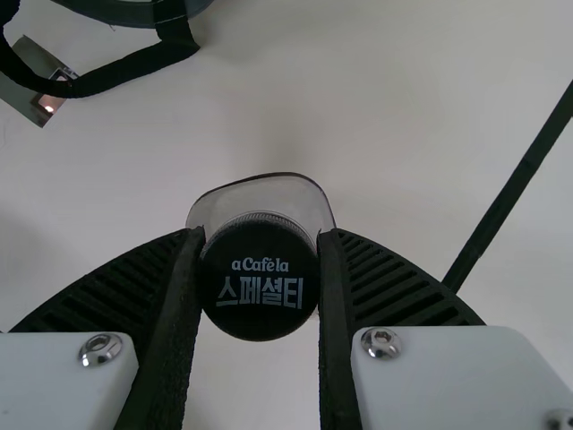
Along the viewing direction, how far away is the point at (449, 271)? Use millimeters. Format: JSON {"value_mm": 331}
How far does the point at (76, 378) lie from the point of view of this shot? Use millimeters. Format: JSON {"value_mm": 57}
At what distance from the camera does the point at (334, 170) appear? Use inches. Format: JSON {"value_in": 13.0}
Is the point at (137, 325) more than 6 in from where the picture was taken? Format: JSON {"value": false}
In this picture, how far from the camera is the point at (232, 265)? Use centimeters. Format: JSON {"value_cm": 10.4}
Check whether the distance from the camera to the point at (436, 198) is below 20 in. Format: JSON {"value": true}
